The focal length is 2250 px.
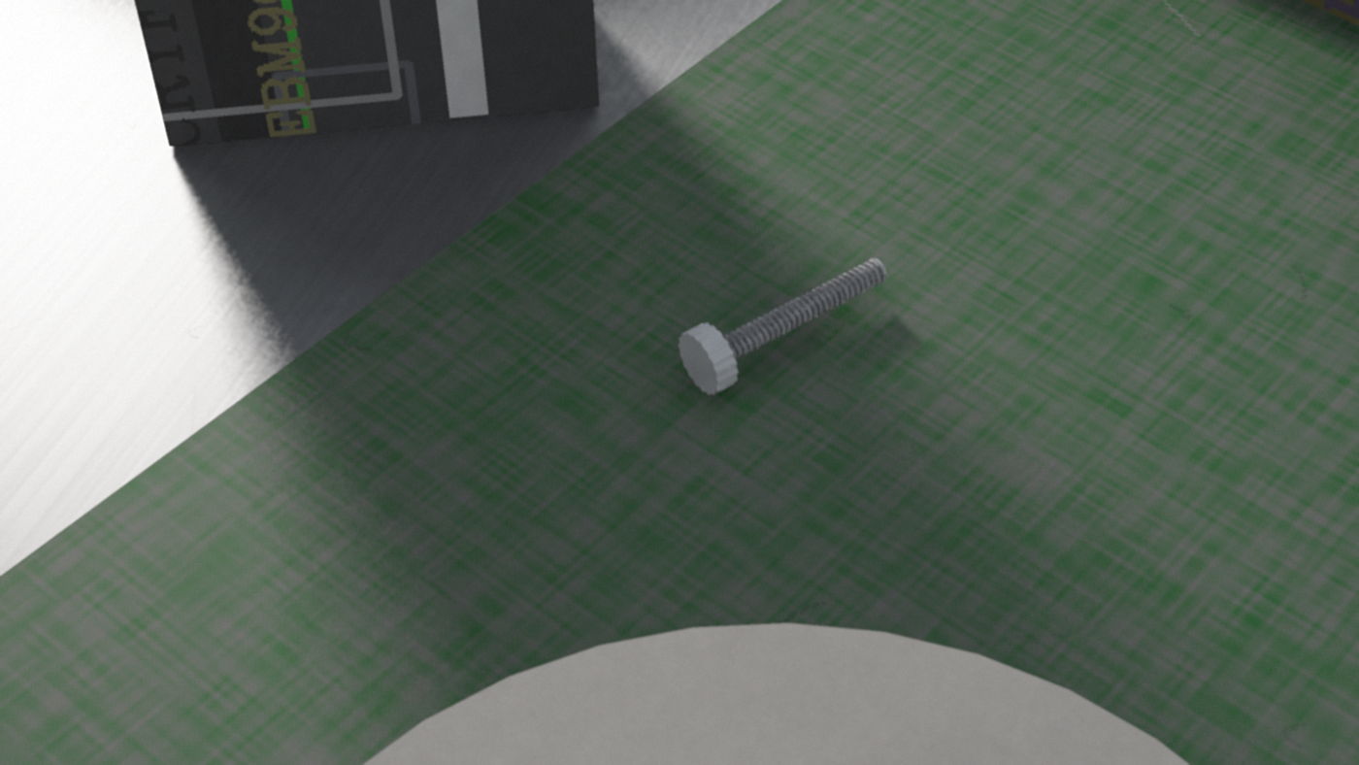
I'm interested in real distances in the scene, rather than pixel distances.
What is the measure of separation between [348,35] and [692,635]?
0.489ft

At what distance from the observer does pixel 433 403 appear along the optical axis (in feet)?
1.035

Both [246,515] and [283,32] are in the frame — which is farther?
[283,32]

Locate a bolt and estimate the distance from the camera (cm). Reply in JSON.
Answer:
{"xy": [722, 352], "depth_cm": 31.0}

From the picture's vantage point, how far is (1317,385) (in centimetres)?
31.5

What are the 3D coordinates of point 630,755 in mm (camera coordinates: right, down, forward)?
(-5, 36, 218)

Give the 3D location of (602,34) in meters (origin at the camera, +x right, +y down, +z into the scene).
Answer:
(-0.013, -0.058, 0.373)

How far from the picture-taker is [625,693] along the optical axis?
8.76 inches

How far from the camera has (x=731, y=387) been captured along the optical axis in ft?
1.039

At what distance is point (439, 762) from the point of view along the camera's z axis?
0.217 metres

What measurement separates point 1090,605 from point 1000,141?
91 mm

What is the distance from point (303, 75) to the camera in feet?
1.139

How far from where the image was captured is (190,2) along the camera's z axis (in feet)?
1.099

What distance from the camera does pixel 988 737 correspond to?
0.218 meters

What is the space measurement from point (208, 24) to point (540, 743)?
0.524 ft

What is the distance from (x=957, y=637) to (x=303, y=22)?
13.8 cm

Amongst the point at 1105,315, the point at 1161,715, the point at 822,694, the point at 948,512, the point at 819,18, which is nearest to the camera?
the point at 822,694

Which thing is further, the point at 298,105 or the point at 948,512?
the point at 298,105
